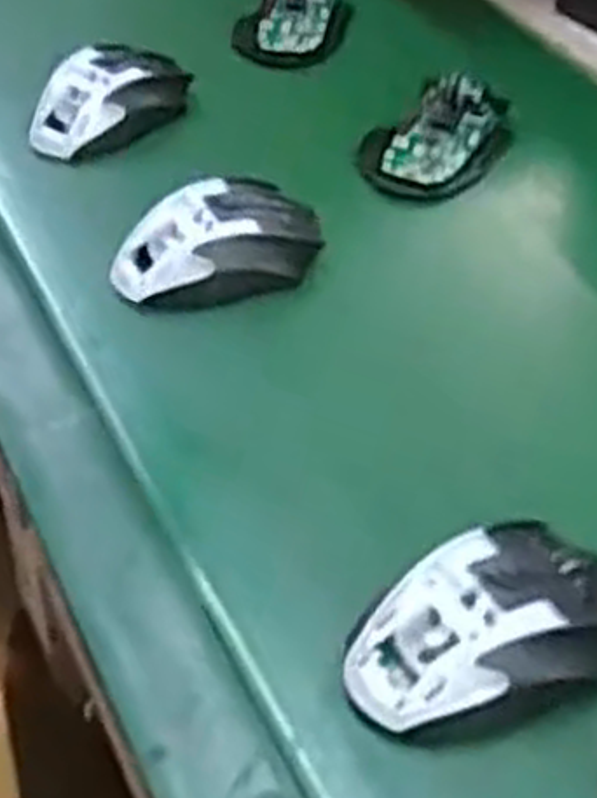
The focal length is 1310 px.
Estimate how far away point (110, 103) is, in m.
0.815
